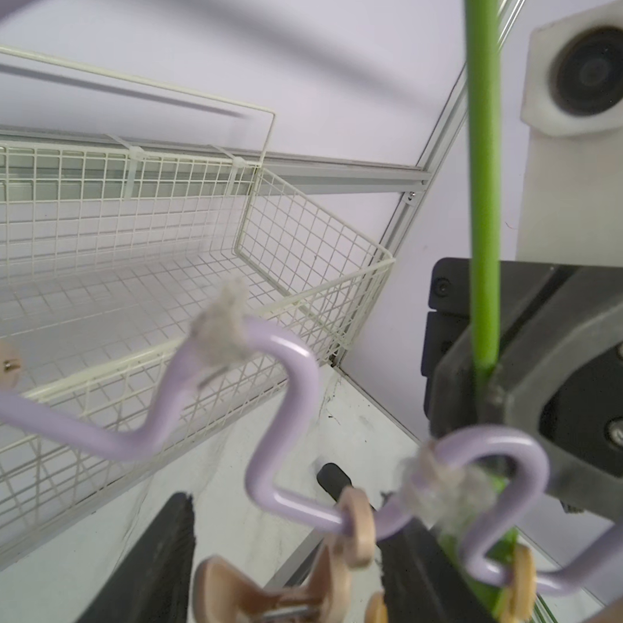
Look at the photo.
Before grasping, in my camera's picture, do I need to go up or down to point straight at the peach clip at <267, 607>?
Down, in the camera frame.
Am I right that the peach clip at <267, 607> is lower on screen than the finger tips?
Yes.
